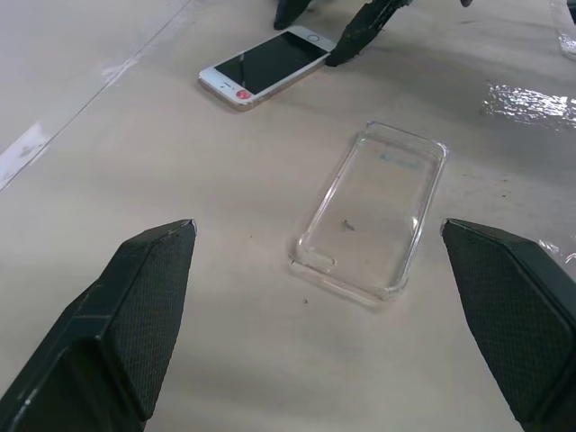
Q: whether the spot at (x=251, y=310) is farther from the viewer than the spot at (x=498, y=76)
Reply YES or NO.
A: NO
Q: Does the spot at (x=237, y=314) appear deeper in the image than the spot at (x=400, y=209)? Reply YES or NO.
A: NO
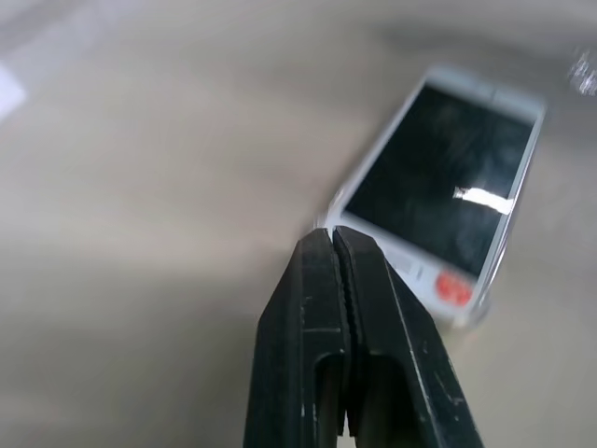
Q: whether the spot at (x=411, y=84) is farther from the viewer than the spot at (x=235, y=222)
Reply YES or NO.
A: YES
Q: Does the spot at (x=310, y=273) appear deeper in the image than the spot at (x=272, y=186)? Reply YES or NO.
A: NO
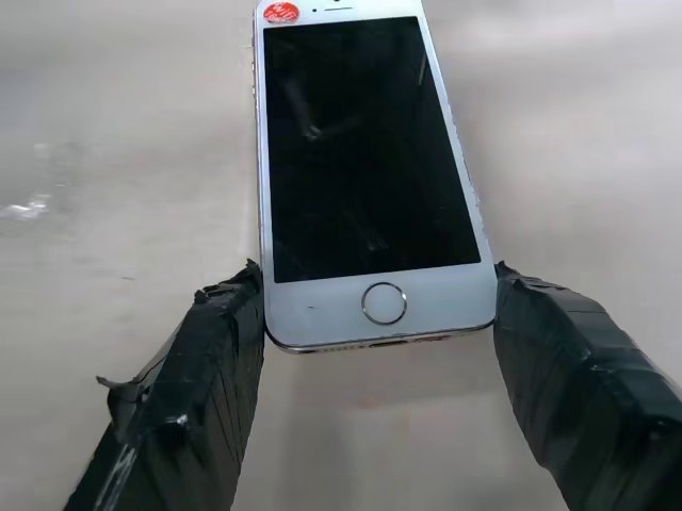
Q: whether the spot at (x=346, y=257) is farther from the viewer than the spot at (x=540, y=147)
Reply YES or NO.
A: NO
Q: Does the spot at (x=347, y=52) appear deeper in the image than the spot at (x=44, y=213)? Reply YES or NO.
A: NO
